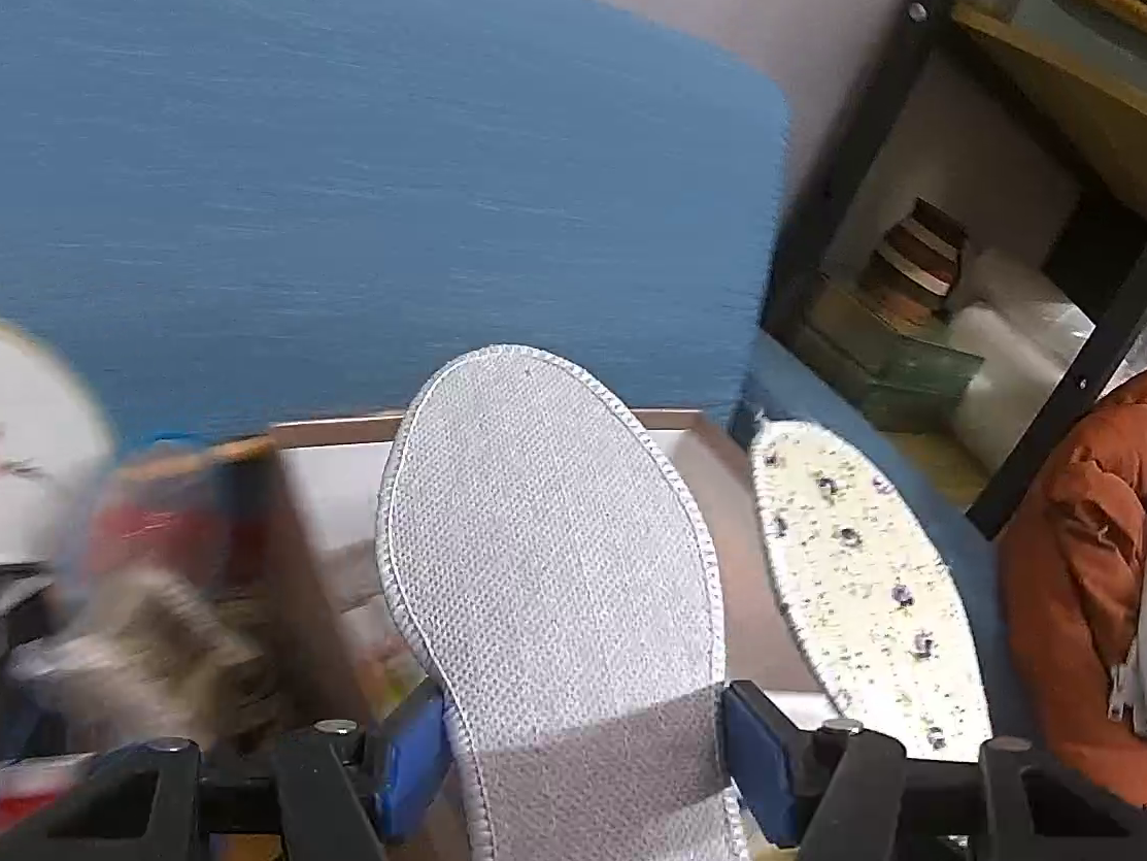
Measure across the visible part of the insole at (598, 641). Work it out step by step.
Real span ≈ 6.2 cm
Edges: (423, 664), (722, 626)
Span in the image = √((722 − 423)² + (664 − 626)²) = 301 px
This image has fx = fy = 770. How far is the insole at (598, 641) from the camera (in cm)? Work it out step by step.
Distance from the camera = focal length × real span / span in the image = 770 × 6.2 / 301 = 15.9 cm
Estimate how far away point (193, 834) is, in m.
0.073
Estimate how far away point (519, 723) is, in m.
0.140
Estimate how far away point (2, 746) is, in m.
0.215
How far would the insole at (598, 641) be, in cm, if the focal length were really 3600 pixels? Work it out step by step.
Distance from the camera = focal length × real span / span in the image = 3600 × 6.2 / 301 = 74.2 cm
